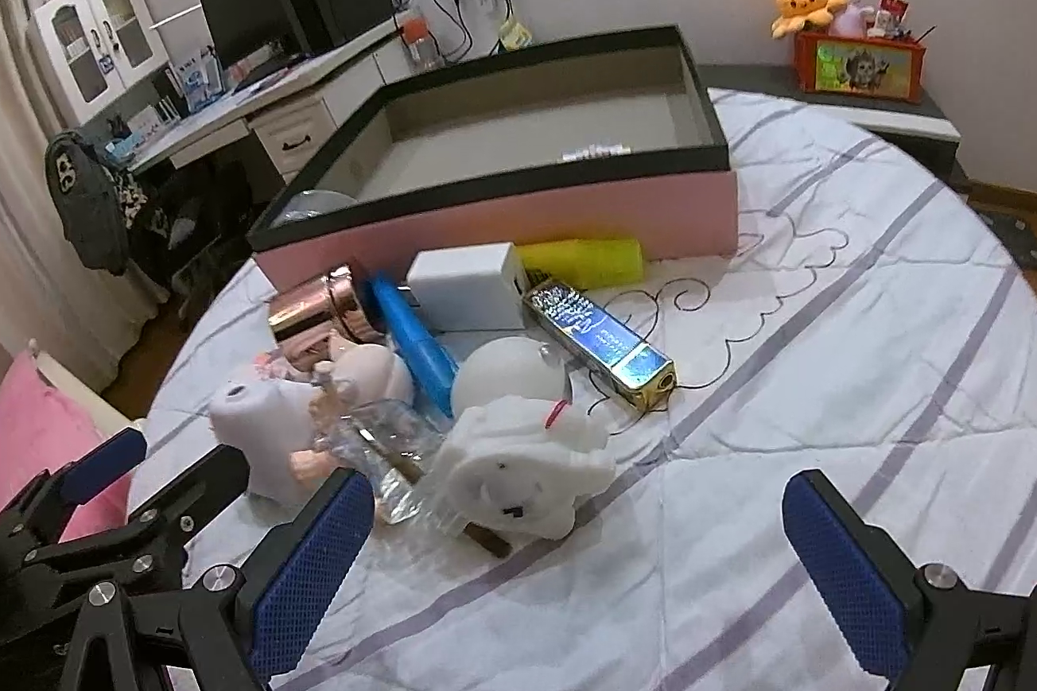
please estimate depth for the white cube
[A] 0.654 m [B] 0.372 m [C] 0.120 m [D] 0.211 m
D
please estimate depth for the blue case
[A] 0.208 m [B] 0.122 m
A
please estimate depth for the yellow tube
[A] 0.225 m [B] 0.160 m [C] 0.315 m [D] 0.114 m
A
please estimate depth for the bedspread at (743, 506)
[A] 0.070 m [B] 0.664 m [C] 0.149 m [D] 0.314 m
C
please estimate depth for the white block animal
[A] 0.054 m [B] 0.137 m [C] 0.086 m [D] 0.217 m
B
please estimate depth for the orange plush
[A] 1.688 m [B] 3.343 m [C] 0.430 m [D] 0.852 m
D
